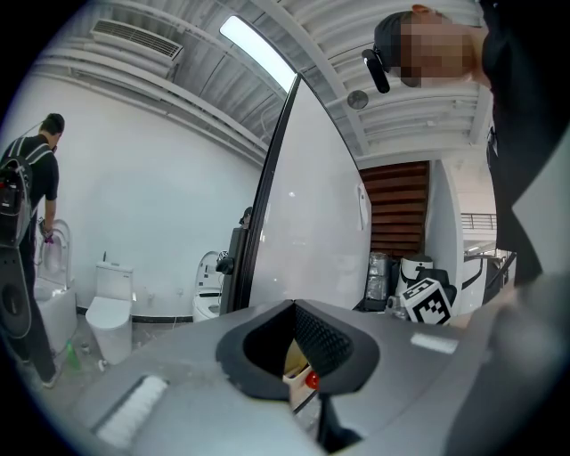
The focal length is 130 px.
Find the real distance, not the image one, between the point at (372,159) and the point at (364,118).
~61 cm
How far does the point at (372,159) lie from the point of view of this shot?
It's 165 cm away.
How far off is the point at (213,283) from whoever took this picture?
I'd say 141 cm.
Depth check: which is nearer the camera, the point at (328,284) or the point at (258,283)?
The point at (258,283) is nearer the lens.
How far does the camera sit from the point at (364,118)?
Approximately 127 cm.
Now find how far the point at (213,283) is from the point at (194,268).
It comes to 36 cm.
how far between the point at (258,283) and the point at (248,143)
Straight line: 217 cm.
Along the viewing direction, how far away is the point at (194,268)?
Its depth is about 150 cm.
